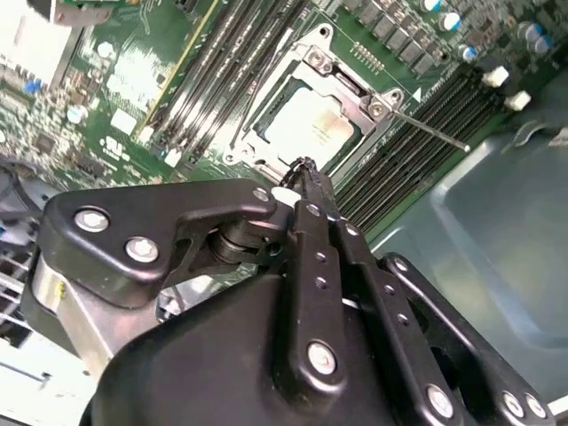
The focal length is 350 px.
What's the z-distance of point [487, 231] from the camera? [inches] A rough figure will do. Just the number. 7
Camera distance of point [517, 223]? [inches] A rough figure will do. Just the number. 7
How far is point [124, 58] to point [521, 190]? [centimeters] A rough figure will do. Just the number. 23
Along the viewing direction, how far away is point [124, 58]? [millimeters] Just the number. 203
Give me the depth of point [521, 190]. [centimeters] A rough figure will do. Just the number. 18
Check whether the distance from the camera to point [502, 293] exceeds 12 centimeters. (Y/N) Y
